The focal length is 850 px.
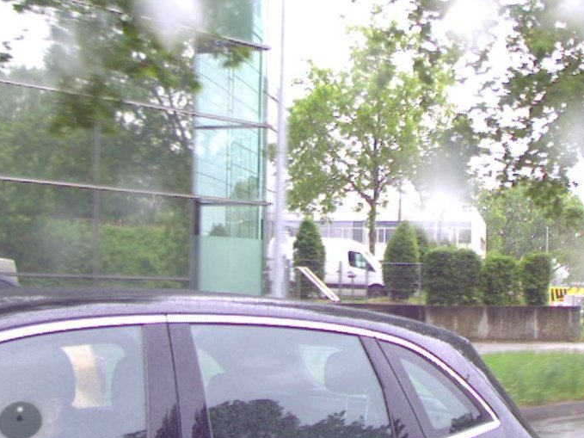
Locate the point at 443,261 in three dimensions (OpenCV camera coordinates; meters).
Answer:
(4.86, 1.30, 27.22)

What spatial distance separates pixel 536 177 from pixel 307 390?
18.5m

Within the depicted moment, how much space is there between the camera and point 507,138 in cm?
1927

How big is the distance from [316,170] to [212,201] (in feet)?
66.6

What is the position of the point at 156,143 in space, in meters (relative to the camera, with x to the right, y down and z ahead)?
(-4.76, -2.54, 30.71)

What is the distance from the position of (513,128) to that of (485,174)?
115 cm

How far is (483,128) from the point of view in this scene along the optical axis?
59.4ft

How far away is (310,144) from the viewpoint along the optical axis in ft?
144

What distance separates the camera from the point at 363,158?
43.4 m

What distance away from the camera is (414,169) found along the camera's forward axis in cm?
4300

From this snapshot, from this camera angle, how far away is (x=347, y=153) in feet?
150

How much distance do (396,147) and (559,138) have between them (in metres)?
18.4

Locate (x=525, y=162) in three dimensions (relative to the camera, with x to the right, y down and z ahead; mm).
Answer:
(4984, -1135, 18339)

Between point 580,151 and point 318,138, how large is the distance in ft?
63.2

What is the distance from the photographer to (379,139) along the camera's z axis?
41.6 m

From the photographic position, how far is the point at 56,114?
481 inches

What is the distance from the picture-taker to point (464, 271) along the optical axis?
27.4 metres
